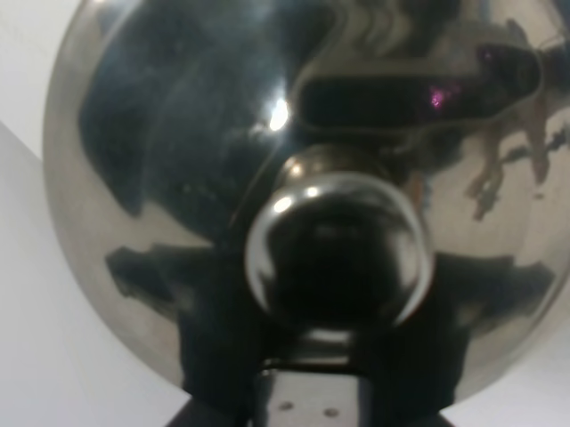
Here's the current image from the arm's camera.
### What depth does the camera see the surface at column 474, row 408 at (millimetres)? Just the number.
242

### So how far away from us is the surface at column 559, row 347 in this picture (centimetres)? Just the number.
20.0

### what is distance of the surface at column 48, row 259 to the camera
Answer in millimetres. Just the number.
335

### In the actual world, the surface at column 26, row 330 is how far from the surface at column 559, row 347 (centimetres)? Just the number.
27.6

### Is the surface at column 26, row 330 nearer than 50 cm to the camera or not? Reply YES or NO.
YES

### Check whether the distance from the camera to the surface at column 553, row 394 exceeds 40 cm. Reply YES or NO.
NO

